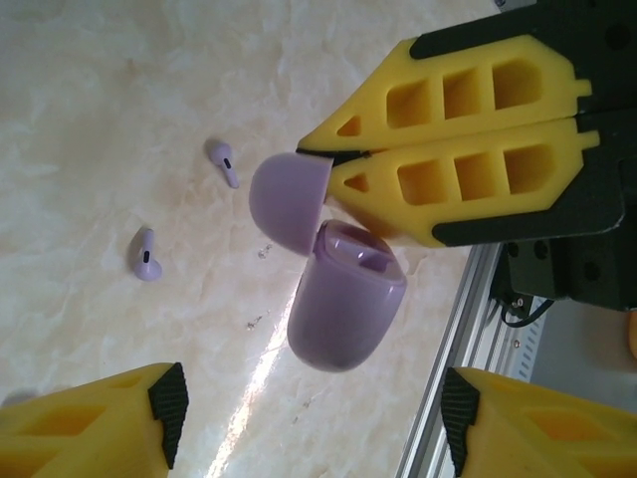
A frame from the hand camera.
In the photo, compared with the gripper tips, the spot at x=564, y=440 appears lower.
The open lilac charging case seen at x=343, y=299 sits 1.1 inches from the gripper's fingertips.
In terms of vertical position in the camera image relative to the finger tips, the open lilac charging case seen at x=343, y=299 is further up.
